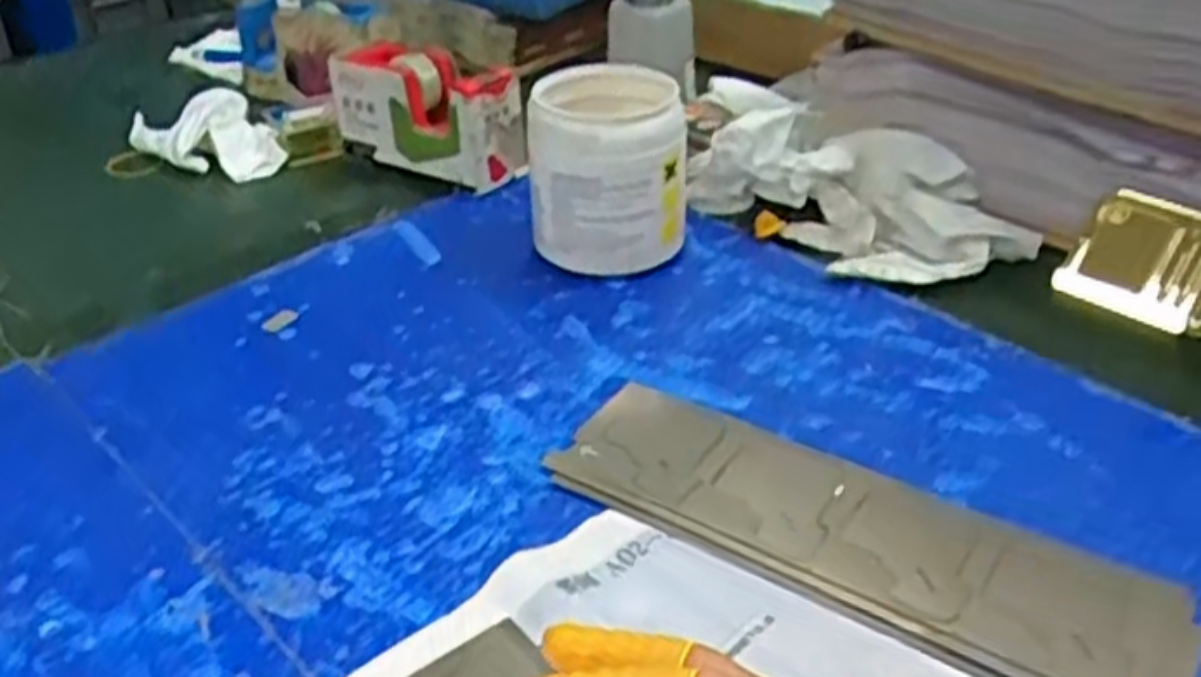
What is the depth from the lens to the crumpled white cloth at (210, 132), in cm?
86.4
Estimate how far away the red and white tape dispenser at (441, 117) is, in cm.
81.4
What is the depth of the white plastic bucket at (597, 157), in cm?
69.7
